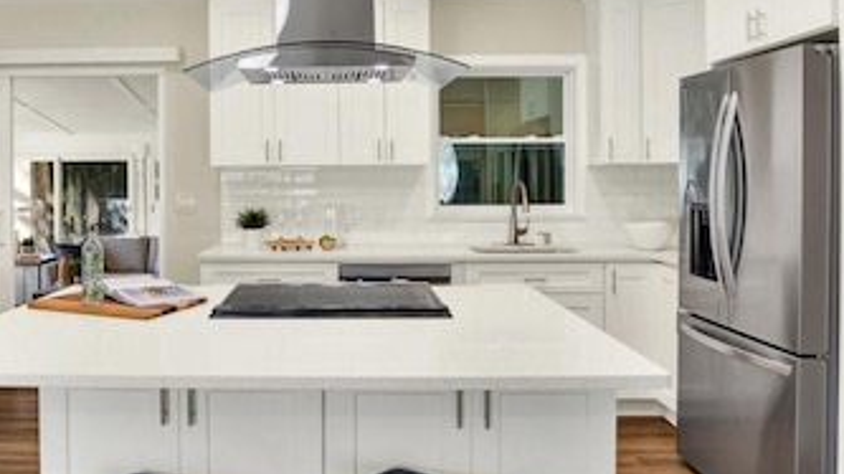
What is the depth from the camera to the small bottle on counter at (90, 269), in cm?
256.1
